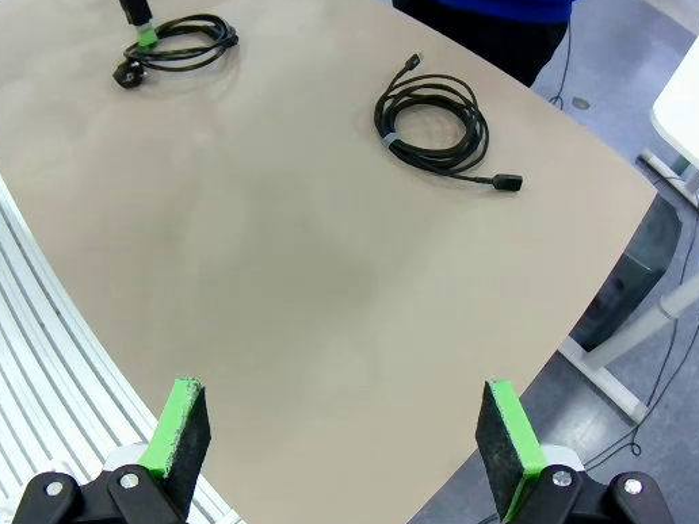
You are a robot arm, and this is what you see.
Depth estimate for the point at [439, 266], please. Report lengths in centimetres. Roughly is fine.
Maybe 48 cm.

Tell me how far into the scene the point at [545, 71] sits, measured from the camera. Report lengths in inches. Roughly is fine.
Depth: 77 in.

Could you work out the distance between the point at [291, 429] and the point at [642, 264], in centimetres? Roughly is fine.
Just about 98 cm.

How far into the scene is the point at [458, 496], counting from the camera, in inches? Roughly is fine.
I'd say 45 in.

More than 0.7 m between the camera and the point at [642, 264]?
Yes

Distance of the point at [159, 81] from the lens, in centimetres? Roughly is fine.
About 59 cm.

